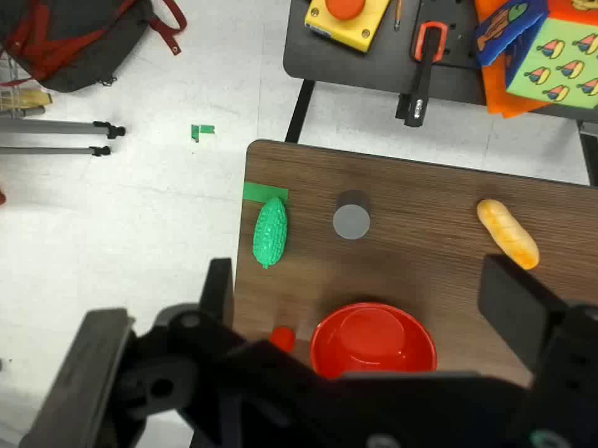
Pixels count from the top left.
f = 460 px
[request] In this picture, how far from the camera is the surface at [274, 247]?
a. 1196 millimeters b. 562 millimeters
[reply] b. 562 millimeters
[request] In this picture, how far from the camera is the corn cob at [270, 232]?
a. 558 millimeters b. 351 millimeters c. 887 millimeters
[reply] a. 558 millimeters
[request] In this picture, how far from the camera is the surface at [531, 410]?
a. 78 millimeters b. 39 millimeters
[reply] a. 78 millimeters
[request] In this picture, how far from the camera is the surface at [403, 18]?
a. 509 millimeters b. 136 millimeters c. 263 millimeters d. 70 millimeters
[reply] a. 509 millimeters
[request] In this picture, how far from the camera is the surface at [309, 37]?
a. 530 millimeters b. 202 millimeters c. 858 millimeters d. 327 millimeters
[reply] a. 530 millimeters
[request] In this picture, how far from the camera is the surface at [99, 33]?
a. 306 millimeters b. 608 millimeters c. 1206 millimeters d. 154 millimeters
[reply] c. 1206 millimeters
